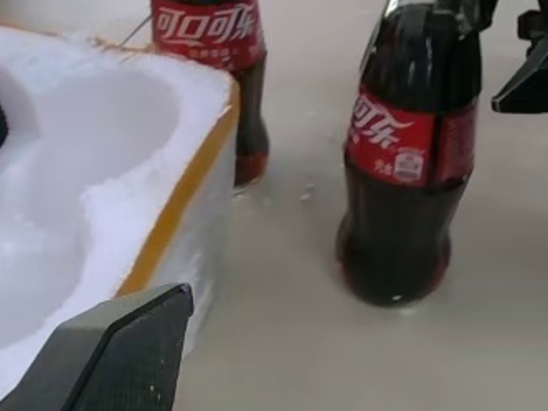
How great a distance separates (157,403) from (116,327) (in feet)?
0.047

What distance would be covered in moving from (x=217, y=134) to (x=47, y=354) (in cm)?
18.1

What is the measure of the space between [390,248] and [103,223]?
0.432 feet

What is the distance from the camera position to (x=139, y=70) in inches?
11.07

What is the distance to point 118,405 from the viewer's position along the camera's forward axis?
0.075 metres

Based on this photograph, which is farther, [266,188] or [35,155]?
[266,188]

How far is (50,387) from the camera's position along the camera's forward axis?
6.9cm

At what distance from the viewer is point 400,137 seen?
25.5 centimetres

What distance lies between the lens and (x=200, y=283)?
28.2cm

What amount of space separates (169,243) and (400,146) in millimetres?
98

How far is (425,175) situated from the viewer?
0.855ft

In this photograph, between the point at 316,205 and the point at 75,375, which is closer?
the point at 75,375

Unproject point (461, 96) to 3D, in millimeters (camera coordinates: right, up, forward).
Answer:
(72, 42, 247)

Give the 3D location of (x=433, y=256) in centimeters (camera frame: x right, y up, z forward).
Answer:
(7.4, -2.4, 29.7)

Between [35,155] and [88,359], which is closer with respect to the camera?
[88,359]

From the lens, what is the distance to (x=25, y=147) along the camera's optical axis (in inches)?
11.02

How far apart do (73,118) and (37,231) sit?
0.183 feet

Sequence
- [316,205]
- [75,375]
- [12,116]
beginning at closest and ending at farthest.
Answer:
[75,375]
[12,116]
[316,205]

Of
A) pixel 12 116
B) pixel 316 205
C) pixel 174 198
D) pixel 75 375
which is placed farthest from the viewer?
pixel 316 205

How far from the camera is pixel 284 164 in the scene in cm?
38.7

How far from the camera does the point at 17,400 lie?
0.069 m

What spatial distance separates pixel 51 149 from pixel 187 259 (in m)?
0.074

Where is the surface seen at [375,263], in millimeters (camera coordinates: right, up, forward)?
(47, -27, 297)
